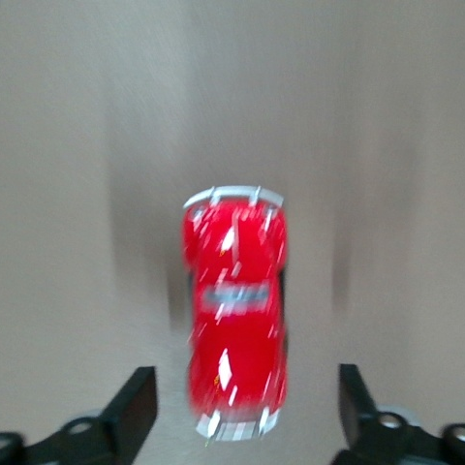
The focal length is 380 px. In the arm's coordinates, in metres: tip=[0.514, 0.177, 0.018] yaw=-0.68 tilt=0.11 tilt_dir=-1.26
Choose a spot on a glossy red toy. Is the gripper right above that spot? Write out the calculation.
Glossy red toy: pixel (233, 223)
Where the gripper would land: (248, 378)
Error right in the picture ≈ -0.005 m
Error up in the picture ≈ 0.069 m
Picture right, in the arm's axes = (cos(yaw), sin(yaw)) = (cos(-0.68), sin(-0.68)) = (0.778, -0.629)
Picture up, in the arm's axes = (-sin(yaw), cos(yaw)) = (0.629, 0.778)
Move = error right × picture right + error up × picture up = -0.005 × (0.778, -0.629) + 0.069 × (0.629, 0.778) = (0.040, 0.057) m
New position = tip + move = (0.514, 0.177) + (0.040, 0.057) = (0.554, 0.234) m
Length of the move = √(0.040² + 0.057²) = 0.070 m
Lined up (within 0.02 m)? 0.070 ≥ 0.02, so no
